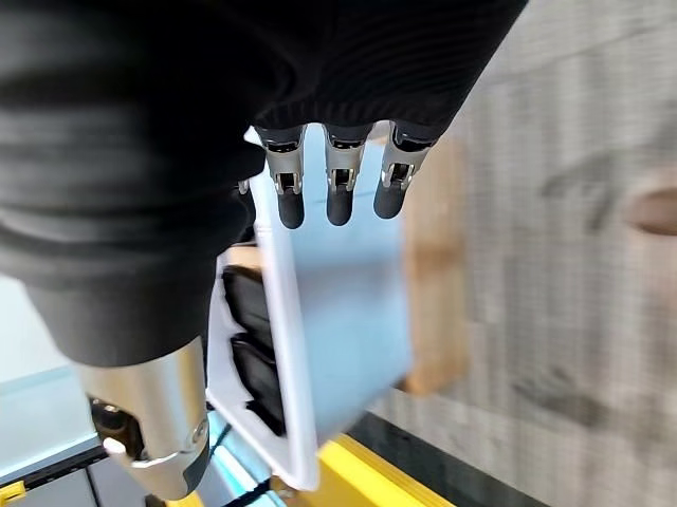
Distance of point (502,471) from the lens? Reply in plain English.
591 mm or so.
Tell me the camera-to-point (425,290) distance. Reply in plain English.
Roughly 509 mm.
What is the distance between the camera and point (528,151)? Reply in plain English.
Point (528,151) sits about 454 mm away.
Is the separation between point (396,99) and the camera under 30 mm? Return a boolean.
false
